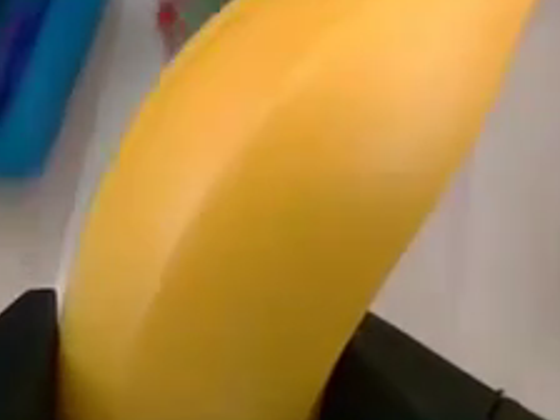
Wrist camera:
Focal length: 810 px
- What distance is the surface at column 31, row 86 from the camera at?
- The distance from the camera to the surface at column 31, row 86 is 25.7 centimeters.
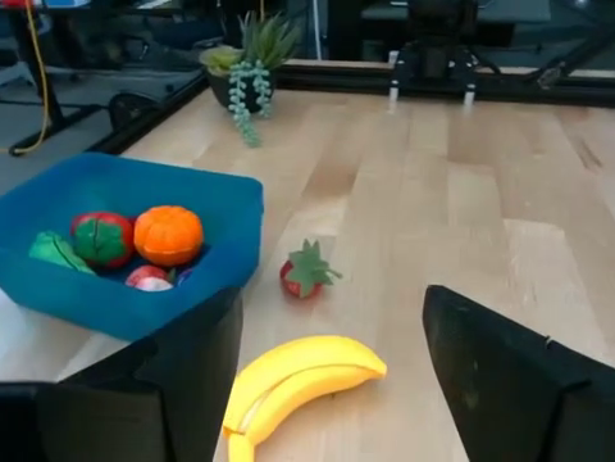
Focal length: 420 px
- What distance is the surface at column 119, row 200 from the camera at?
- The distance from the camera to the surface at column 119, row 200 is 37.1 centimeters.
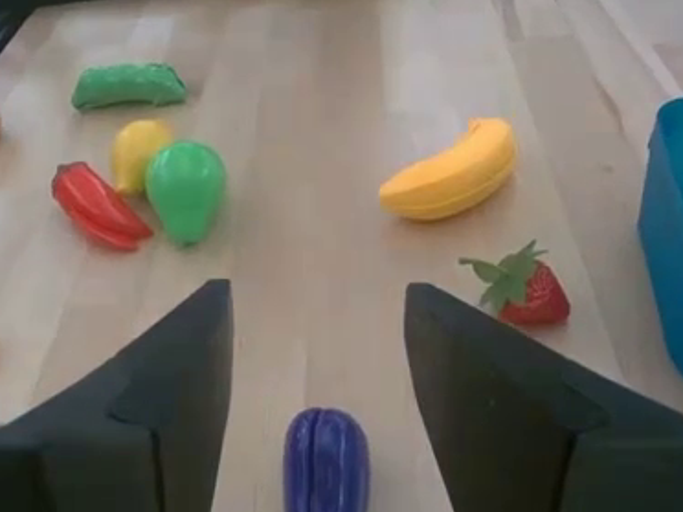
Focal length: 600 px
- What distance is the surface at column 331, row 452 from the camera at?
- The distance from the camera to the surface at column 331, row 452 is 23.3 centimeters.
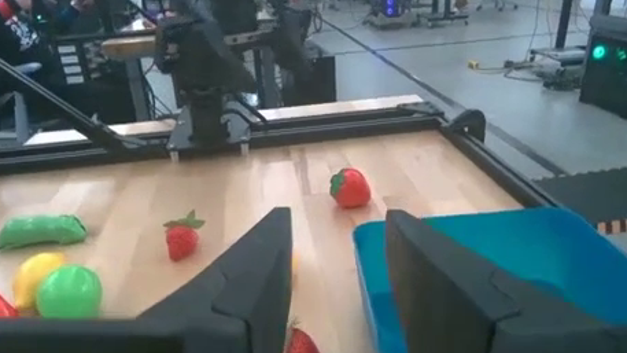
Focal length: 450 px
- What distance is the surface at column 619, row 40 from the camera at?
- The distance from the camera to the surface at column 619, row 40 is 287.1 centimeters.
